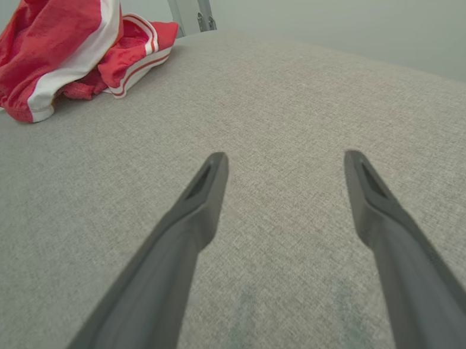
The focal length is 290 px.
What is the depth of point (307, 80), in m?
0.326
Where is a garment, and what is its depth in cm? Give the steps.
Position in the image: (76, 50)
Edges: (14, 14), (130, 86)
Size in pixels = sqrt((130 - 14)**2 + (86 - 14)**2) = 137 px
Actual size ~ 16.2 cm
Depth = focal length * actual size / size in pixels = 290 * 16.2 / 137 = 34.3 cm
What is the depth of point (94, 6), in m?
0.321
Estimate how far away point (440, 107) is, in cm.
26.6
